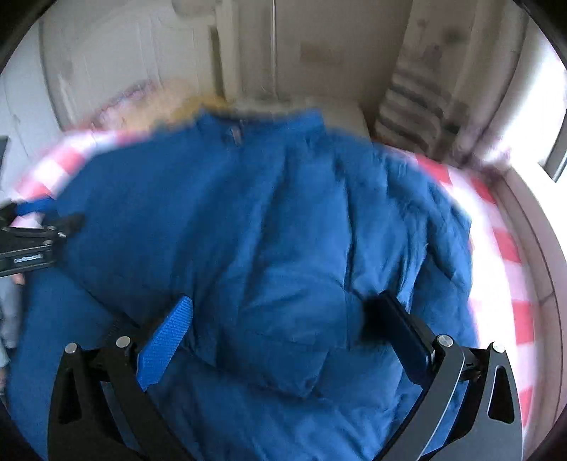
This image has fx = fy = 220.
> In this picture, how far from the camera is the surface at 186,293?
~4.2 inches
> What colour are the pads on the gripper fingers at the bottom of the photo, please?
The pads are bright blue.
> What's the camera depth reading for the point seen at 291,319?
~3.7 inches
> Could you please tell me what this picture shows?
A rumpled piece of dark fabric lies on a checked cloth in front of a gripper's two fingers.
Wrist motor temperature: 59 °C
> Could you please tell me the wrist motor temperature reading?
59 °C
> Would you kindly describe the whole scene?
A large, wrinkled piece of dark blue fabric, which looks like a garment, fills the middle of the view, with a red and white checked cloth beneath it. Two black gripper fingers reach in from the bottom, and part of another black device is visible at the left edge. The background is blurry, with pale panels and some hanging fabric at the right.
